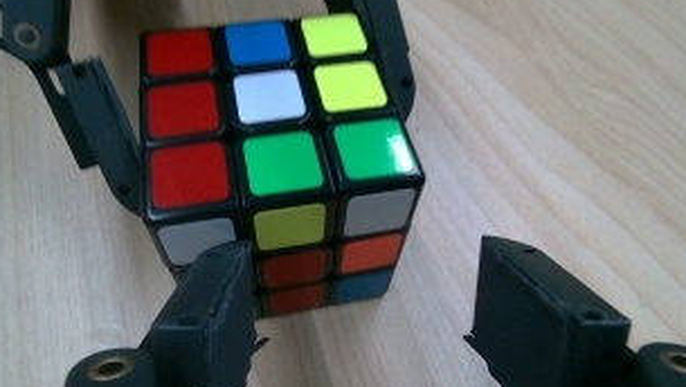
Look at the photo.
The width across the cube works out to five centimetres.
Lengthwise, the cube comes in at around seven centimetres.
